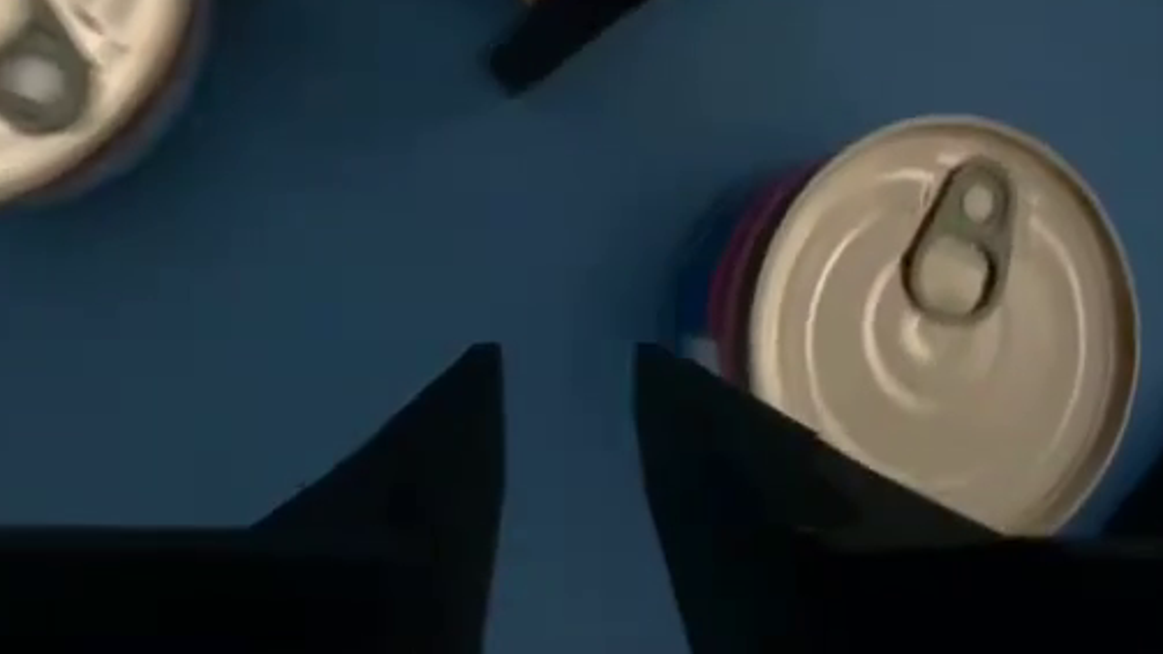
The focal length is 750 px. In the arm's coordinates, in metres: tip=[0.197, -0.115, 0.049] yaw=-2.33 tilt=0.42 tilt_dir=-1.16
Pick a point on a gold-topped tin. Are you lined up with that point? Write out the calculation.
Gold-topped tin: pixel (942, 313)
Spot straight below the gripper: (497, 329)
Gap right in the picture ≈ 0.077 m
Gap up in the picture ≈ 0.006 m
Picture right, in the arm's axes = (cos(yaw), sin(yaw)) = (cos(-2.33), sin(-2.33)) = (-0.688, -0.725)
Picture up, in the arm's axes = (-sin(yaw), cos(yaw)) = (0.725, -0.688)
Move = gap right × picture right + gap up × picture up = 0.077 × (-0.688, -0.725) + 0.006 × (0.725, -0.688) = (-0.049, -0.060) m
Target = tip + move = (0.197, -0.115) + (-0.049, -0.060) = (0.148, -0.175) m
Distance to move = √((-0.049)² + (-0.060)²) = 0.077 m
Lined up (within 0.02 m)? 0.077 ≥ 0.02, so no
